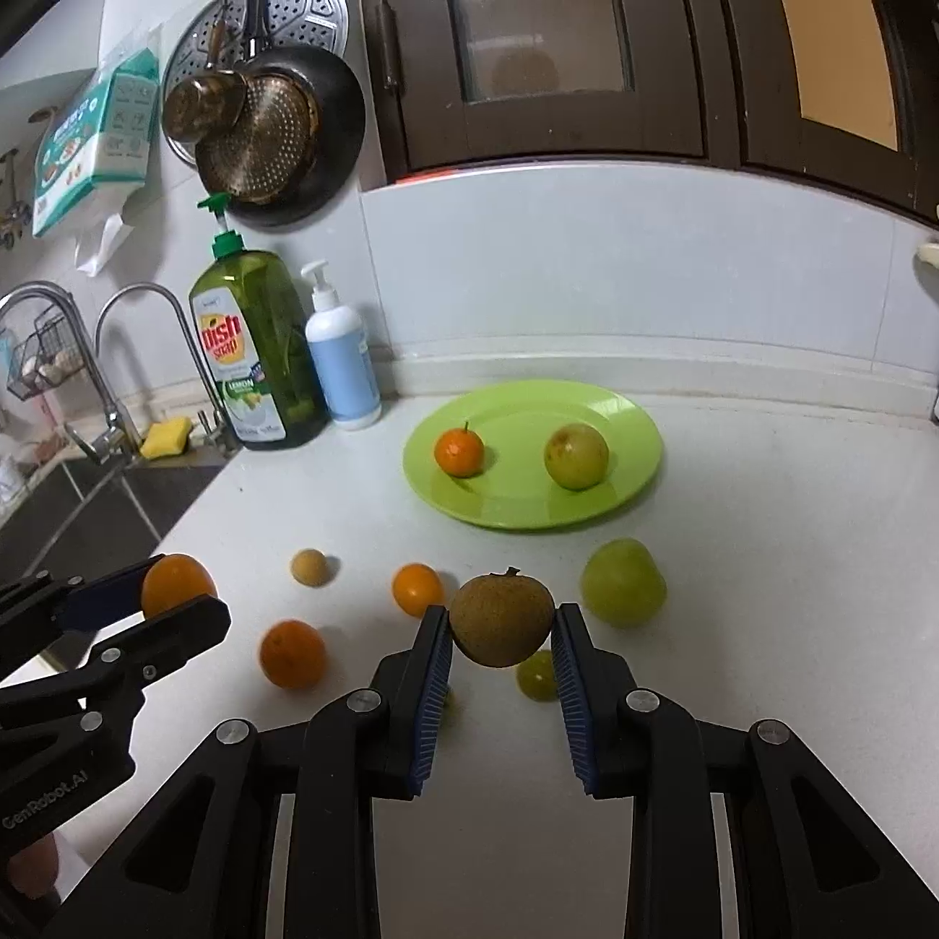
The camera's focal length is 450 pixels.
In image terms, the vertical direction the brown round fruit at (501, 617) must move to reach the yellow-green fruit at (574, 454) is up.
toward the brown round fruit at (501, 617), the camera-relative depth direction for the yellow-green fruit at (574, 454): closer
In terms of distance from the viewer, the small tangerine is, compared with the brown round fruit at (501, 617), farther.
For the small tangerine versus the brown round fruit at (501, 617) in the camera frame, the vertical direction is up.
